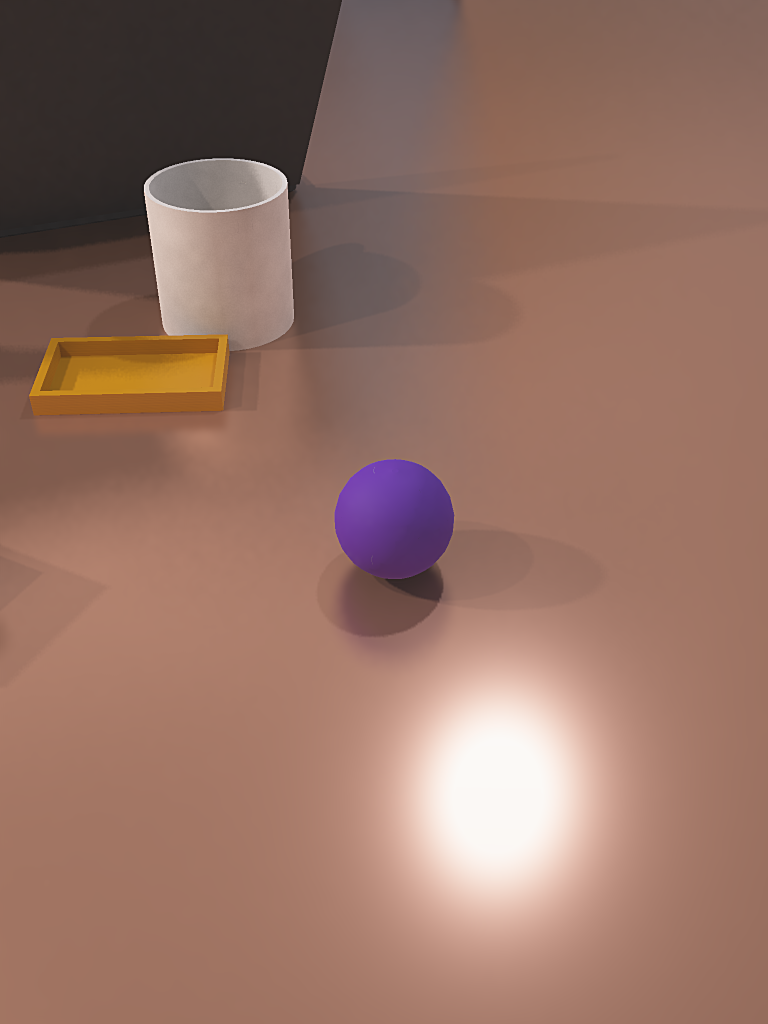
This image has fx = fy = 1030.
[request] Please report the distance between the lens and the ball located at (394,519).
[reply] 0.459 meters
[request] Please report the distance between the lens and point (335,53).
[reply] 1.198 meters
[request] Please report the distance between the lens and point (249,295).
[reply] 0.644 meters
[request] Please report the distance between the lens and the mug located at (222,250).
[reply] 0.621 meters
